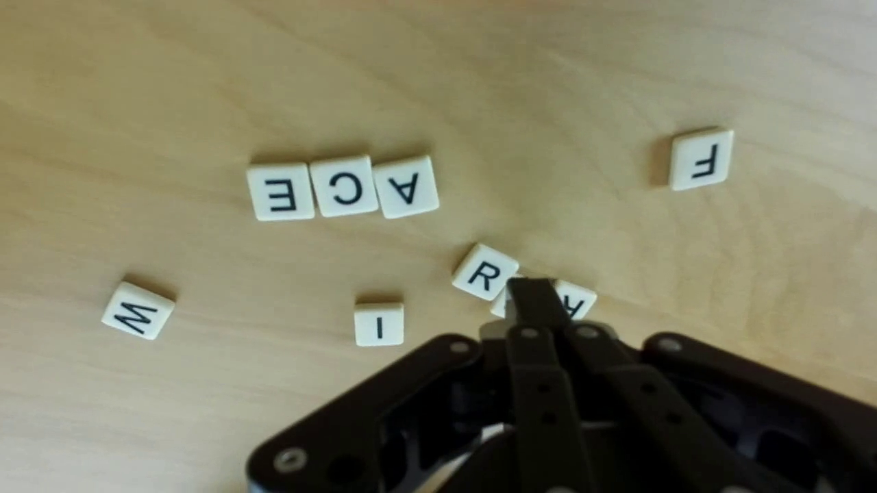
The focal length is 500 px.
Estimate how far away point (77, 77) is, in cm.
13.6
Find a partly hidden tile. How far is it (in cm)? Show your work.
Pixel: (488, 268)
Edge pixels: (474, 295), (496, 250)
Apparent span = sqrt((496 - 474)**2 + (295 - 250)**2) = 50 px
Actual span ~ 1.9 cm
Distance = focal length * actual span / apparent span = 500 * 1.9 / 50 = 19.0 cm
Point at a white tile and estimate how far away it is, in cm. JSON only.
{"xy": [138, 309], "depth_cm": 17.5}
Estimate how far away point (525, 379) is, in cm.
10.1
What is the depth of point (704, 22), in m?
0.15
